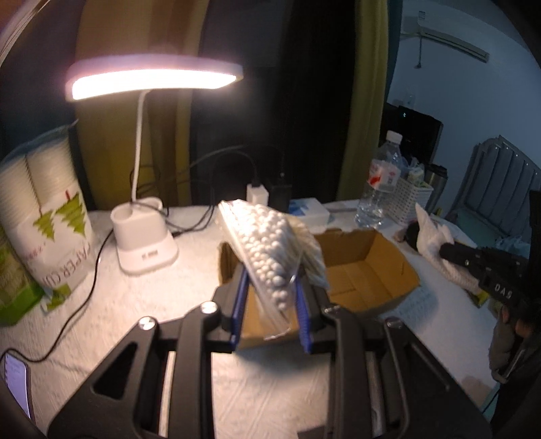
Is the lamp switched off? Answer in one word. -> No
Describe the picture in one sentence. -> Black grippers hold crumpled white items around an open cardboard box on a white tabletop, with a lit lamp, a clear plastic bottle and dark windows behind.
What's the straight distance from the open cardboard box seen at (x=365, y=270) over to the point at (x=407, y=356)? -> Looks like 30.3 cm.
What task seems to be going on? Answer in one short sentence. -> A gripper seems to be moving a crumpled white item into or out of an open box.
